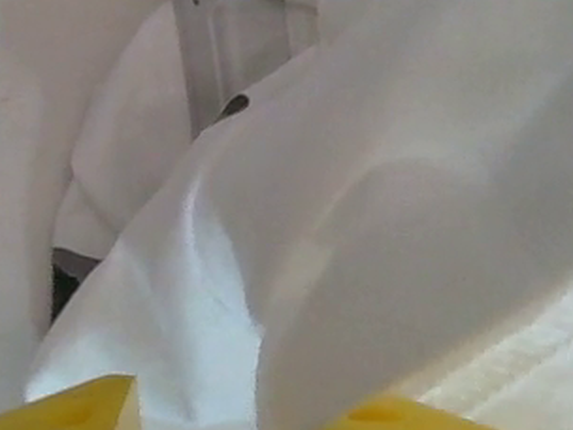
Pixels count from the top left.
Question: So how far away from us is the spot at (44,149) in this picture? Roughly is fine.
Answer: About 25 cm from the camera.

Question: Tell me the distance from the camera to the spot at (23,257). Roughly is fine.
Answer: The depth is 25 cm.

Question: How far from the camera would you say the spot at (146,183) is? Roughly is fine.
Answer: Estimated at 26 cm.

Question: Depth-wise, the spot at (151,163) or the spot at (396,381): which comes first?
Answer: The spot at (396,381), it seems.

Question: What is the depth value of the spot at (19,48)? Roughly is fine.
Answer: Estimated at 26 cm.

Question: Camera-to-spot at (155,159) range? Roughly is fine.
Answer: Depth: 26 cm.

Question: If you stretched a string from the spot at (396,381) straight to the spot at (19,48), how long would it be? Roughly is fine.
Answer: Roughly 22 cm in a straight line.

